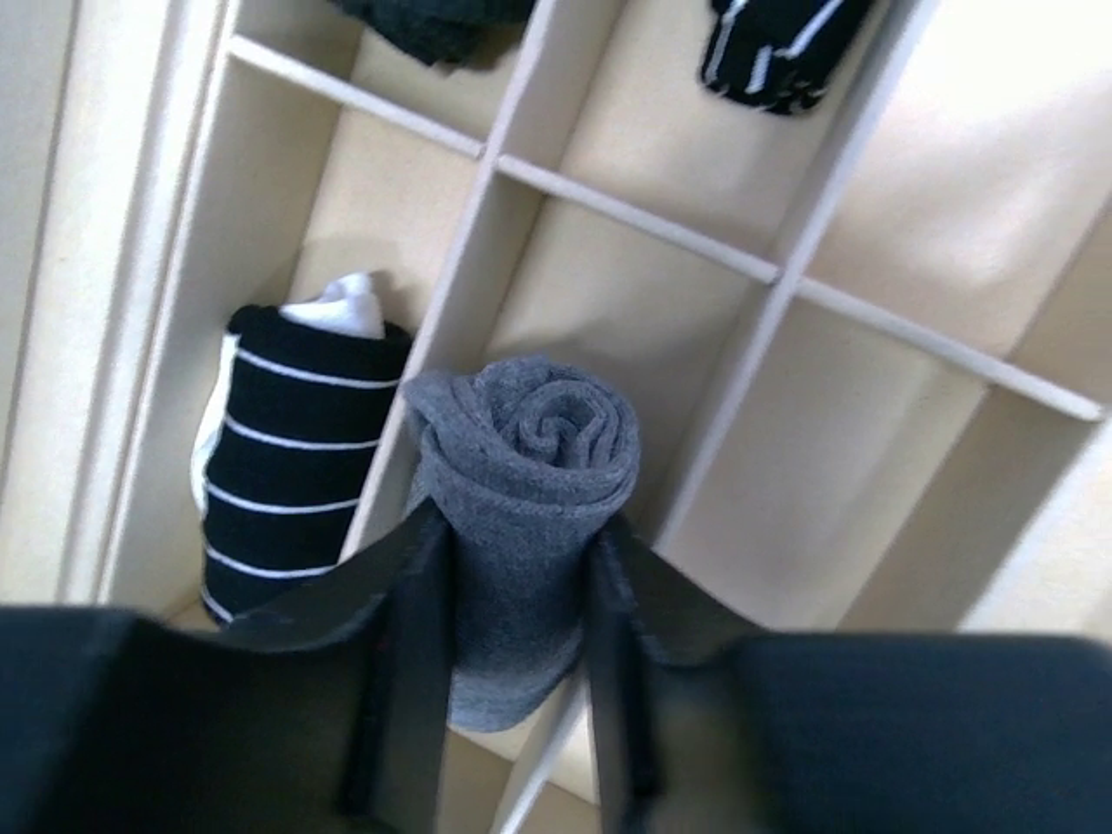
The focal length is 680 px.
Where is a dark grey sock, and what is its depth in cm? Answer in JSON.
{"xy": [530, 443], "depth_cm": 12.7}
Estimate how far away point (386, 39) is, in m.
0.150
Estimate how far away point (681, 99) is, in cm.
15.4
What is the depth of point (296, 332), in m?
0.153
